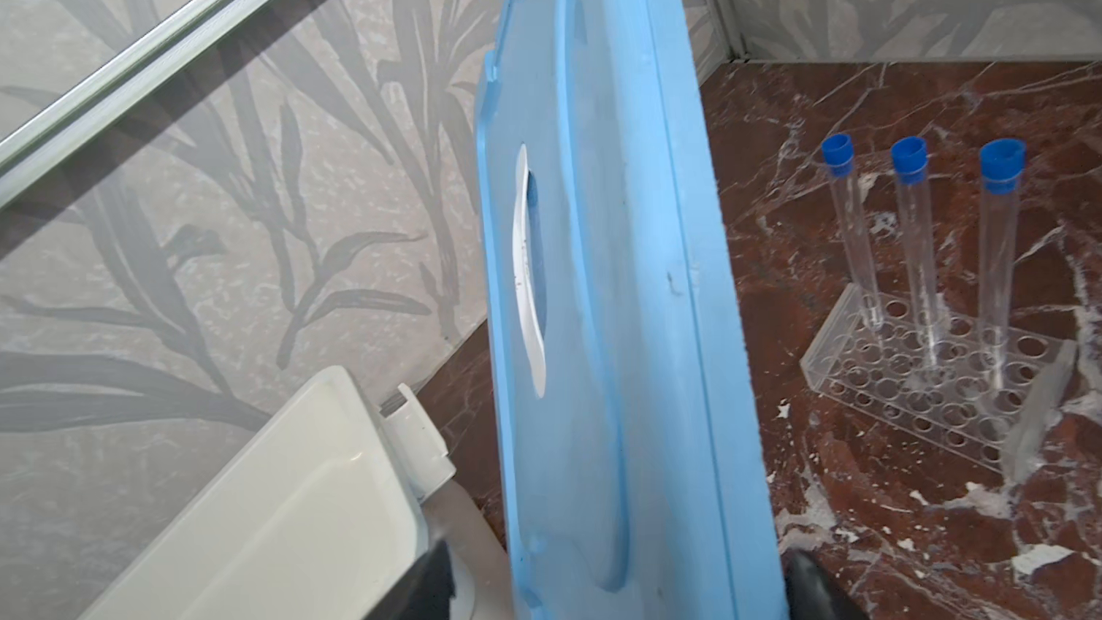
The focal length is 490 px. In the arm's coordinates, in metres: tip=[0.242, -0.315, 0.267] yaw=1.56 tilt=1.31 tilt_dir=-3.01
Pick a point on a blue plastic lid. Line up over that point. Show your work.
Blue plastic lid: pixel (1005, 152)
Where the gripper would land: below the image
Gap right in the image ≈ 0.159 m
Gap up in the image ≈ 0.174 m
Image right, in the arm's axes = (cos(yaw), sin(yaw)) = (cos(1.56), sin(1.56)) = (0.011, 1.000)
Image up, in the arm's axes = (-sin(yaw), cos(yaw)) = (-1.000, 0.011)
Move = gap right × image right + gap up × image up = 0.159 × (0.011, 1.000) + 0.174 × (-1.000, 0.011) = (-0.172, 0.161) m
Goal = tip + move = (0.242, -0.315) + (-0.172, 0.161) = (0.070, -0.154) m
Distance to move = √((-0.172)² + 0.161²) = 0.236 m
Lined up before the move (within 0.02 m)? 0.236 ≥ 0.02, so no
